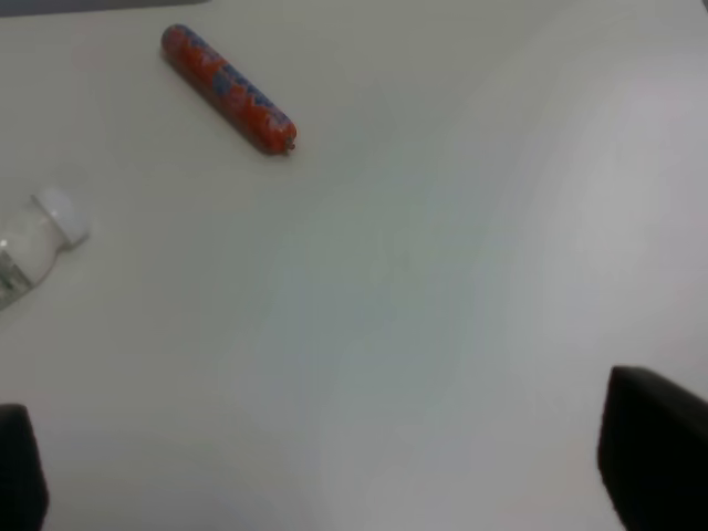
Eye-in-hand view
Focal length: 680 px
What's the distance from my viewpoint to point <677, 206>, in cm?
46.6 cm
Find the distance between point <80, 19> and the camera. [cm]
60.6 cm
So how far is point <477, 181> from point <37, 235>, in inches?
11.5 in
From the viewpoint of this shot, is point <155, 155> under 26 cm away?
no
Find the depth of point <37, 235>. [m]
0.425 m
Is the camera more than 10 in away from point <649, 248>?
yes
